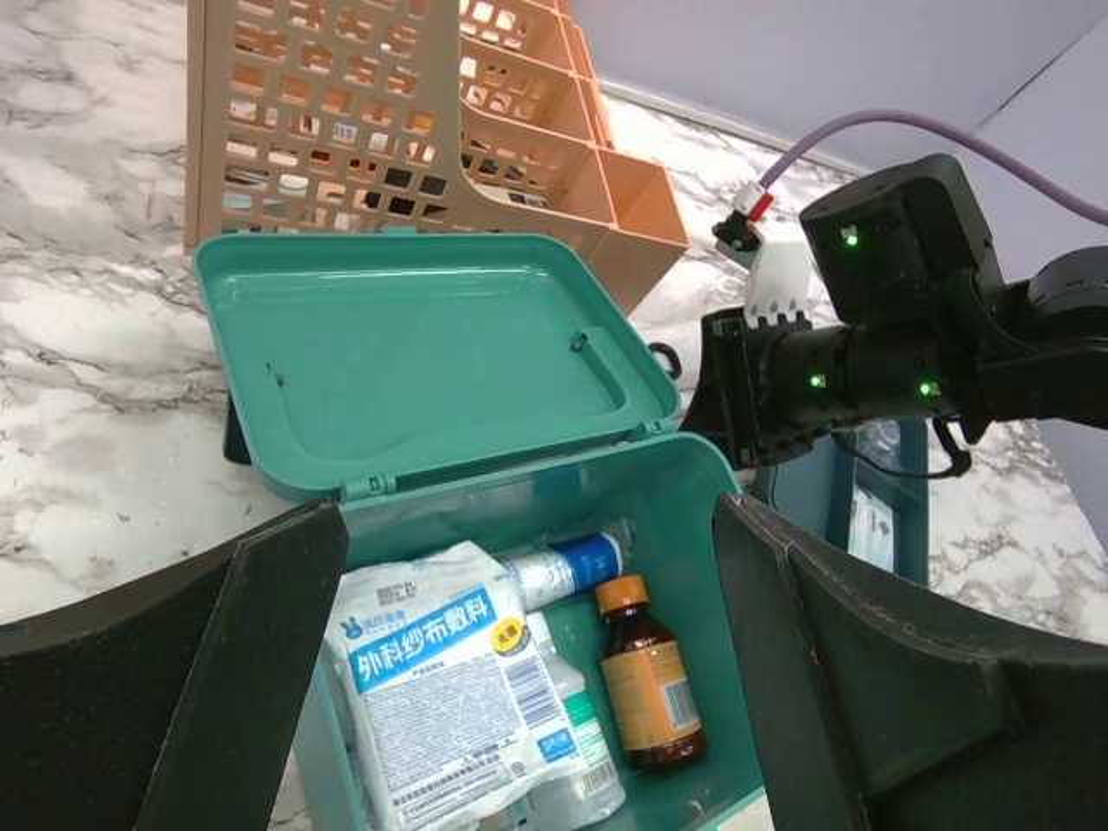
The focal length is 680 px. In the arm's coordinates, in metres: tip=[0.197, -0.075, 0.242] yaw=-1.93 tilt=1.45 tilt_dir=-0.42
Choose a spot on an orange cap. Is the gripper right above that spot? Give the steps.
Orange cap: at (620, 592)
Where the gripper would land: (373, 660)
Error right in the picture ≈ 0.141 m
Error up in the picture ≈ 0.059 m
Picture right, in the arm's axes = (cos(yaw), sin(yaw)) = (cos(-1.93), sin(-1.93)) = (-0.352, -0.936)
Picture up, in the arm's axes = (-sin(yaw), cos(yaw)) = (0.936, -0.352)
Move = error right * picture right + error up * picture up = 0.141 * (-0.352, -0.936) + 0.059 * (0.936, -0.352) = (0.006, -0.153) m
Goal = tip + move = (0.197, -0.075) + (0.006, -0.153) = (0.203, -0.228) m
Length of the move = sqrt(0.006^2 + (-0.153)^2) = 0.153 m
Lined up (within 0.02 m)? 0.153 >= 0.02, so no
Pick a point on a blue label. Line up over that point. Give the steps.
Blue label: at (428, 636)
Where the gripper would land: (373, 660)
Error right in the picture ≈ 0.023 m
Error up in the picture ≈ 0.014 m
Picture right, in the arm's axes = (cos(yaw), sin(yaw)) = (cos(-1.93), sin(-1.93)) = (-0.352, -0.936)
Picture up, in the arm's axes = (-sin(yaw), cos(yaw)) = (0.936, -0.352)
Move = error right * picture right + error up * picture up = 0.023 * (-0.352, -0.936) + 0.014 * (0.936, -0.352) = (0.005, -0.026) m
Goal = tip + move = (0.197, -0.075) + (0.005, -0.026) = (0.202, -0.101) m
Length of the move = sqrt(0.005^2 + (-0.026)^2) = 0.026 m
Already lined up (within 0.02 m)? 0.026 >= 0.02, so no
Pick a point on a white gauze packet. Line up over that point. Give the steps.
White gauze packet: at (463, 727)
Where the gripper would land: (373, 660)
Error right in the picture ≈ 0.039 m
Error up in the picture ≈ -0.023 m
Picture right, in the arm's axes = (cos(yaw), sin(yaw)) = (cos(-1.93), sin(-1.93)) = (-0.352, -0.936)
Picture up, in the arm's axes = (-sin(yaw), cos(yaw)) = (0.936, -0.352)
Move = error right * picture right + error up * picture up = 0.039 * (-0.352, -0.936) + (-0.023) * (0.936, -0.352) = (-0.035, -0.028) m
Goal = tip + move = (0.197, -0.075) + (-0.035, -0.028) = (0.162, -0.103) m
Length of the move = sqrt((-0.035)^2 + (-0.028)^2) = 0.045 m
Already lined up (within 0.02 m)? 0.045 >= 0.02, so no
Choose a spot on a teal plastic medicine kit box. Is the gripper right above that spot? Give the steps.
Teal plastic medicine kit box: at (452, 385)
Where the gripper would land: (373, 660)
Error right in the picture ≈ 0.020 m
Error up in the picture ≈ 0.135 m
Picture right, in the arm's axes = (cos(yaw), sin(yaw)) = (cos(-1.93), sin(-1.93)) = (-0.352, -0.936)
Picture up, in the arm's axes = (-sin(yaw), cos(yaw)) = (0.936, -0.352)
Move = error right * picture right + error up * picture up = 0.020 * (-0.352, -0.936) + 0.135 * (0.936, -0.352) = (0.119, -0.066) m
Goal = tip + move = (0.197, -0.075) + (0.119, -0.066) = (0.316, -0.141) m
Length of the move = sqrt(0.119^2 + (-0.066)^2) = 0.136 m
Lined up (within 0.02 m)? 0.136 >= 0.02, so no
